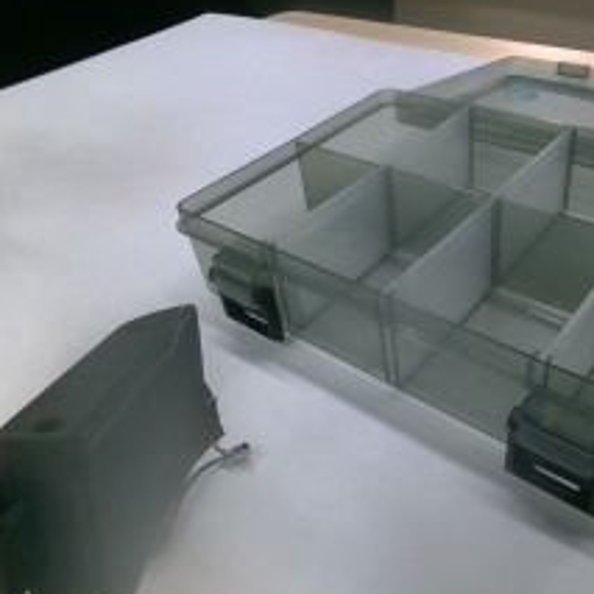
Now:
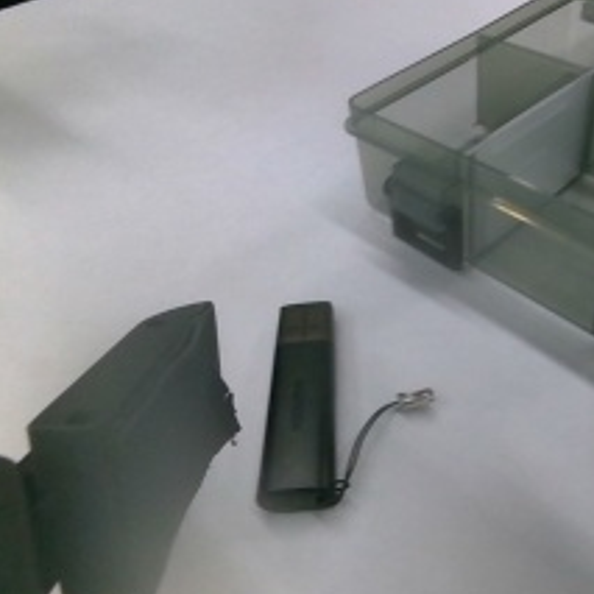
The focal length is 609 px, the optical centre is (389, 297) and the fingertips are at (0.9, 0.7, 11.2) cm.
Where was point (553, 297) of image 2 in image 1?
[357, 356]
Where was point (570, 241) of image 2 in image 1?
[349, 307]
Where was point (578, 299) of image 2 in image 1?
[371, 355]
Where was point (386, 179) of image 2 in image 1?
[209, 269]
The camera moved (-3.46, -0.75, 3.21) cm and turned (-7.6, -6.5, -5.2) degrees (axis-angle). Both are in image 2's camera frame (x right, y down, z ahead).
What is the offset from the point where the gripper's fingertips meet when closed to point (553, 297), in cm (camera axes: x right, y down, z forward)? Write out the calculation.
Same point in image 1: (357, 356)
Lens distortion: small
Without the rotation = (357, 356) rotated by (7.6, 6.5, 5.2) degrees = (425, 275)
Disparity in x = 425 - 553 = -128 px
Pixels from centre = 425 - 389 = 36 px
Depth = (focal length · move right - pixels from centre · move ahead) / disparity = (609 · (-3.46) - 36 · 3.21) / (-128) = (-2107.14 - 115.56) / (-128) = -2222.7 / (-128) = 17.4 cm
Right of the camera = (x - centre x) · depth / focal length = (553 - 389) · 17.4 / 609 = 4.7 cm
Down from the camera = (y - centre y) · depth / focal length = (297 - 297) · 17.4 / 609 = 0.0 cm
From the fingertips = (right, down, depth) - fingertips = (4.7, 0.0, 17.4) - (0.9, 0.7, 11.2) = (3.8, -0.7, 6.2) cm
Between the fingers? no
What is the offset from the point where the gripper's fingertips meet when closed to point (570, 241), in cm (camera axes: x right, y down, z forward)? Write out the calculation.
Same point in image 1: (349, 307)
Lens distortion: small
Without the rotation = (349, 307) rotated by (7.6, 6.5, 5.2) degrees = (421, 225)
Disparity in x = 421 - 570 = -149 px
Pixels from centre = 421 - 389 = 32 px
Depth = (focal length · move right - pixels from centre · move ahead) / disparity = (609 · (-3.46) - 32 · 3.21) / (-149) = (-2107.14 - 102.72) / (-149) = -2209.86 / (-149) = 14.8 cm
Right of the camera = (x - centre x) · depth / focal length = (570 - 389) · 14.8 / 609 = 4.4 cm
Down from the camera = (y - centre y) · depth / focal length = (241 - 297) · 14.8 / 609 = -1.4 cm
From the fingertips = (right, down, depth) - fingertips = (4.4, -1.4, 14.8) - (0.9, 0.7, 11.2) = (3.5, -2.1, 3.6) cm
Between the fingers? no
